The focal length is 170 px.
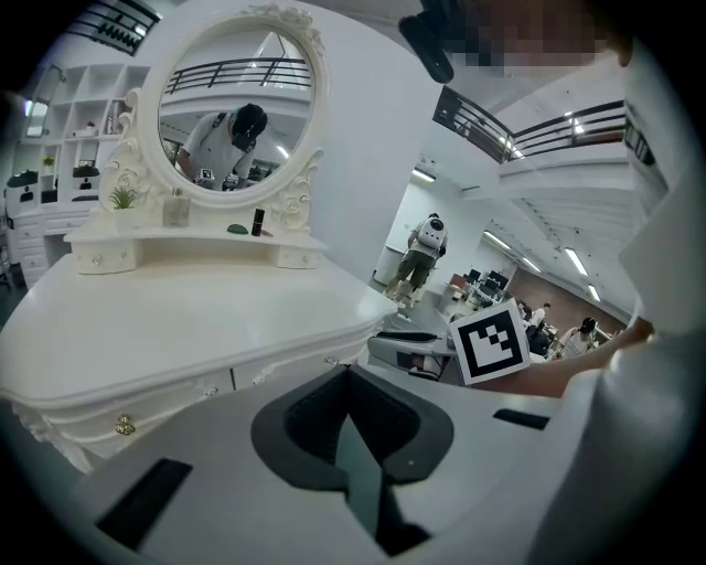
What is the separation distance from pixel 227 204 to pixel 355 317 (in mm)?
471

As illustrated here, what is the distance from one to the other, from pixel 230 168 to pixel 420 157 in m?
3.19

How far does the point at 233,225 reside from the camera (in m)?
0.39

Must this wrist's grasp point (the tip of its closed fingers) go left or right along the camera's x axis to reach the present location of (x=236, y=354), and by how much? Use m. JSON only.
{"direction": "left", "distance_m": 0.170}

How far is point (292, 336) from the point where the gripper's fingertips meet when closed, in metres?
0.20

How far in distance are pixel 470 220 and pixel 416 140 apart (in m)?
3.46

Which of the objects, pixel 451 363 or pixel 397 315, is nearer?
pixel 451 363

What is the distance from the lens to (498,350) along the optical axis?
0.12 meters

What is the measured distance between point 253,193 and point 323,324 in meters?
0.43

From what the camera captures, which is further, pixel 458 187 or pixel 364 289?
pixel 458 187

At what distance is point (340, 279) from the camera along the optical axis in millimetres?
587

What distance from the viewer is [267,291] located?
1.207 ft

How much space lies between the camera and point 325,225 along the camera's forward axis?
79.9 cm

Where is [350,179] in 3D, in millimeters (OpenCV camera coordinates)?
(-1, -503, 736)

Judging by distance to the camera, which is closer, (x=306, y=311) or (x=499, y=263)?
(x=306, y=311)

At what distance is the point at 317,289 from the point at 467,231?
13.382ft

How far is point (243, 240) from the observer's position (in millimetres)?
379

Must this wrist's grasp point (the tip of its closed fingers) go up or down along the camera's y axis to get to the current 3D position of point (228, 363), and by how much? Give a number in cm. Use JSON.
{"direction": "down", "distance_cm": 6.0}

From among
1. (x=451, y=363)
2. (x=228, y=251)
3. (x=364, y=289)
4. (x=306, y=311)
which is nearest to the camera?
(x=451, y=363)

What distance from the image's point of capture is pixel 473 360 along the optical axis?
126 millimetres

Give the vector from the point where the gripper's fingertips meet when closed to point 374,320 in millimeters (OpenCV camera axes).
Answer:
(54, 45, 307)

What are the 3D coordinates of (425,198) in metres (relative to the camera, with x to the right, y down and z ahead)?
(1.541, -1.739, 3.053)

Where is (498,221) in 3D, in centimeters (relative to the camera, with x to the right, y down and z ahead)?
(366.2, -151.8, 320.0)

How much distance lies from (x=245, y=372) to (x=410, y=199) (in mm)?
3668

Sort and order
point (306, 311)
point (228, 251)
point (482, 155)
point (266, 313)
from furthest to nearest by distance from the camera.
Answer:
point (482, 155), point (228, 251), point (306, 311), point (266, 313)

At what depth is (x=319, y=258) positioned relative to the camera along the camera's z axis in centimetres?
59.2

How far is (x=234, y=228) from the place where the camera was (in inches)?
14.91
